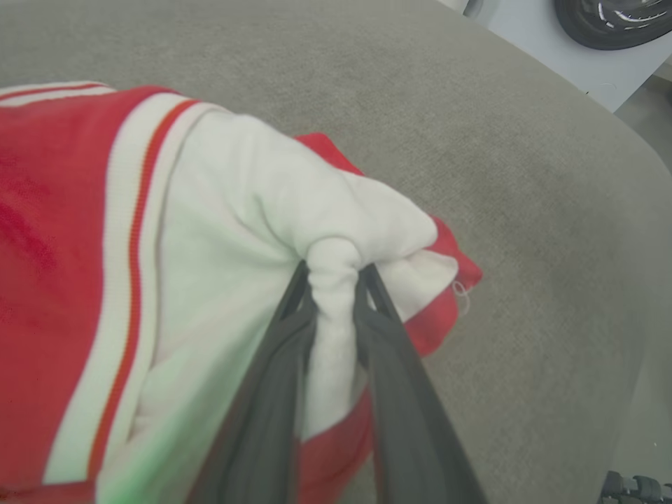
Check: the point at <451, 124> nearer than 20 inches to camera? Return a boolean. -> true
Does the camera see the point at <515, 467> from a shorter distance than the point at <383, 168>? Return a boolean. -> true
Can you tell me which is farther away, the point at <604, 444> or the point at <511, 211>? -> the point at <511, 211>
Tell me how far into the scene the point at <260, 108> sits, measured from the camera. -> roughly 8.3 inches
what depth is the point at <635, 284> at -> roughly 8.8 inches
